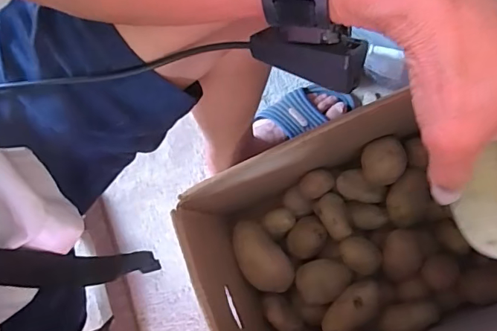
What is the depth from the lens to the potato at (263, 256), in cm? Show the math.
Edge pixels: (235, 226), (287, 290)
Actual span parallel to the image plane ≈ 11.7 cm
Span in the image = sqrt((287 - 235)^2 + (290 - 226)^2) = 82 px
Focal length ≈ 460 px
Distance from the camera = focal length * actual span / span in the image = 460 * 11.7 / 82 = 65.6 cm
